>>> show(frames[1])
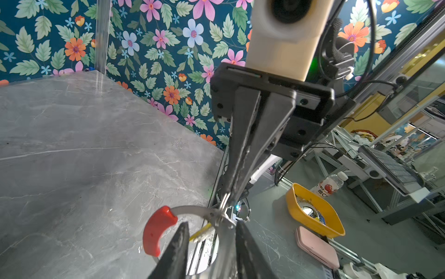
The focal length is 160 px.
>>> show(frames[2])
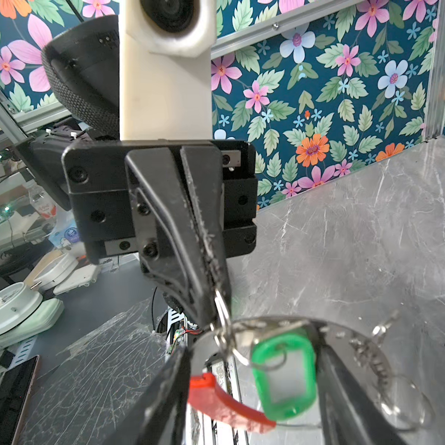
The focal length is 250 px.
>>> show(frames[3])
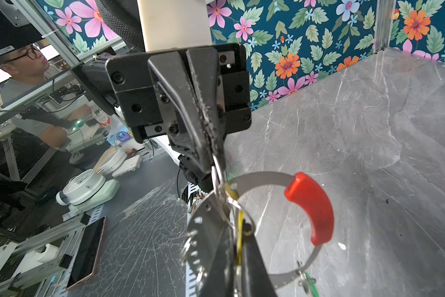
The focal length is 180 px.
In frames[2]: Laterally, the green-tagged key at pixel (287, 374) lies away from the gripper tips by 13 millimeters to the right.
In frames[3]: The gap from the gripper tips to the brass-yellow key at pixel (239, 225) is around 16 millimeters.
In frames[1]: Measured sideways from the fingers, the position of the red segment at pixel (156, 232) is 46 millimeters to the left.
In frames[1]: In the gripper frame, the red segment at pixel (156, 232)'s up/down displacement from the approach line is 34 millimeters down.
